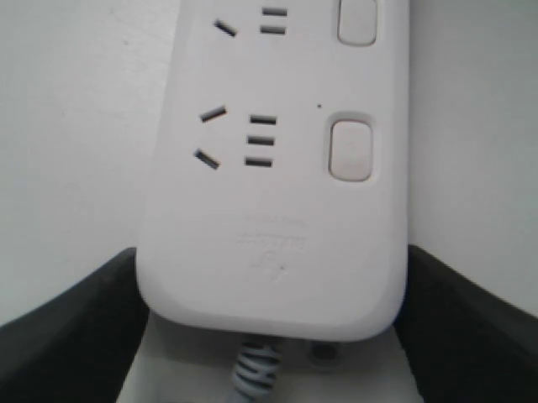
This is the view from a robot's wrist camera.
<question>How wide should I open the fingers to get around the switch at pixel (350, 164)? Answer in meters. Tell me briefly.</question>
<answer>The breadth of the switch at pixel (350, 164) is about 0.012 metres.</answer>
